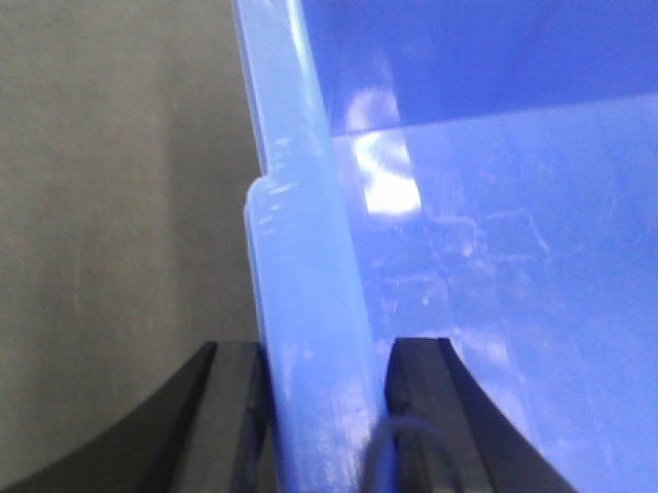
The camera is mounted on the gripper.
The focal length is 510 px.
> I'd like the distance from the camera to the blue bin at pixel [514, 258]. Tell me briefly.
Looks like 11.2 in.
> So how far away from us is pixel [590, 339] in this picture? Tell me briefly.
Estimated at 10.7 in.
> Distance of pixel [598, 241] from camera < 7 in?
no
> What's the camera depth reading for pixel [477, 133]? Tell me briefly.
12.4 in or so.
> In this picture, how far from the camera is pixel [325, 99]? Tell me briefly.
It's roughly 10.6 in from the lens.
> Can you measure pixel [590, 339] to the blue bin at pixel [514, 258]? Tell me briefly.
approx 2.2 in
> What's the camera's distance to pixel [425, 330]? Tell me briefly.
Pixel [425, 330] sits about 10.7 in away.
